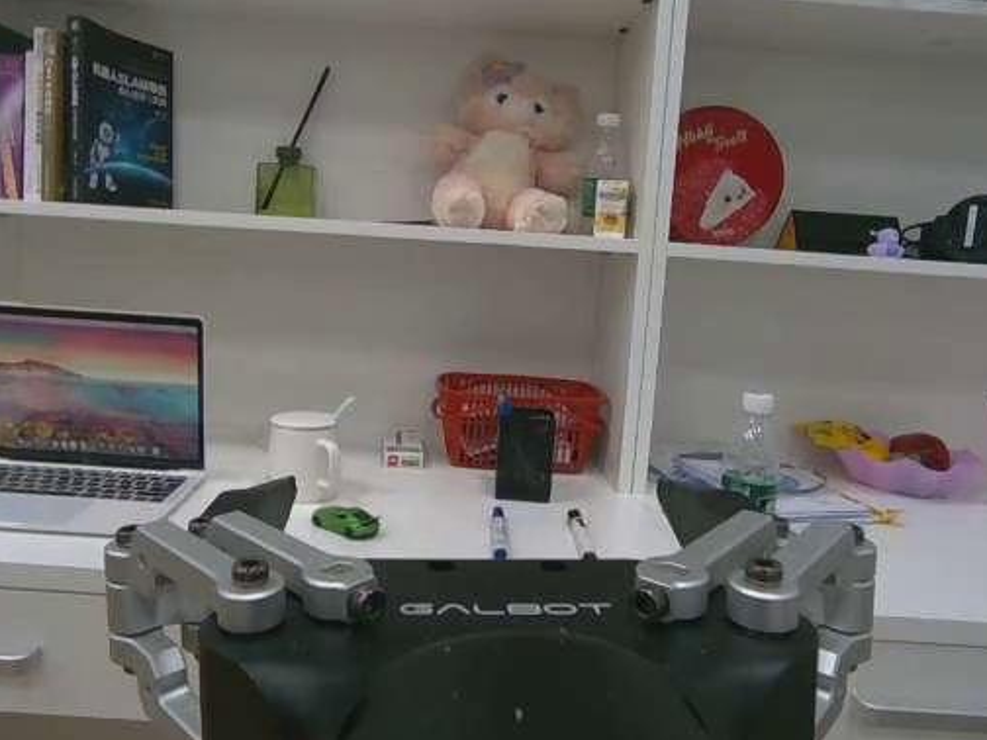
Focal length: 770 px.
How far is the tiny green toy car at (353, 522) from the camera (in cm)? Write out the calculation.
True size: about 7.1 cm
Opposite edges: (313, 519), (378, 525)
Size in pixels = sqrt((378 - 313)^2 + (525 - 519)^2) = 65 px
Depth = focal length * true size / size in pixels = 770 * 7.1 / 65 = 84.1 cm
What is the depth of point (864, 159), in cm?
119.1
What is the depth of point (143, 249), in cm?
121.2
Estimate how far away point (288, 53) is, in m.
1.184
